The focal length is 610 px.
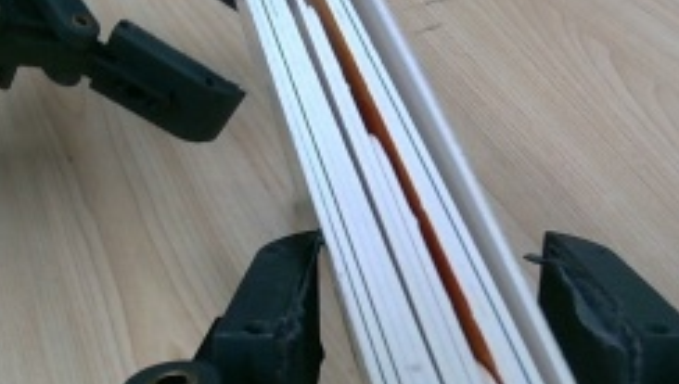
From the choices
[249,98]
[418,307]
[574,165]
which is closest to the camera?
[418,307]

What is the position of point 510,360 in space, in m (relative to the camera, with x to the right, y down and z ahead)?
(0.021, 0.021, 0.071)

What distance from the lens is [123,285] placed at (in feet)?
0.734

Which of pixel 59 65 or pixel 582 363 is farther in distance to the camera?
pixel 59 65

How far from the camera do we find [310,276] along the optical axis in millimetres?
87

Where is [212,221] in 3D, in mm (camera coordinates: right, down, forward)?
(-49, 12, 240)

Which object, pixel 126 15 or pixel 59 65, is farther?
pixel 126 15

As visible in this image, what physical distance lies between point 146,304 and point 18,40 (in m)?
0.096

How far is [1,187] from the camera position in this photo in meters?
0.263

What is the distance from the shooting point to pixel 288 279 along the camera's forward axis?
85 millimetres

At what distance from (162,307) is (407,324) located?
0.516ft

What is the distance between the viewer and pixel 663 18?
0.302 meters

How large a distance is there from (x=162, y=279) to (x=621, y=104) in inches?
8.11

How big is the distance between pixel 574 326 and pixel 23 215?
0.765ft

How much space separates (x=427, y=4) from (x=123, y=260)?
202 millimetres

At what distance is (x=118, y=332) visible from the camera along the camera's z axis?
0.210 meters

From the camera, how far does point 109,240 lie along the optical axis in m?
0.238

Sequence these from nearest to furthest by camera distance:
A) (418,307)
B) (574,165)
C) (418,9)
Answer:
1. (418,307)
2. (574,165)
3. (418,9)

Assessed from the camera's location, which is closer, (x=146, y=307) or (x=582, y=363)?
(x=582, y=363)

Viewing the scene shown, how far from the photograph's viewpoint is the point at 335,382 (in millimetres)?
190

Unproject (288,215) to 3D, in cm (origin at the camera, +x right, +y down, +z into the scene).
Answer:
(-2.0, 1.0, 23.9)

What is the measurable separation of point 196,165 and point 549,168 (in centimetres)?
14.7

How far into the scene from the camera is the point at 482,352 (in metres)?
0.073
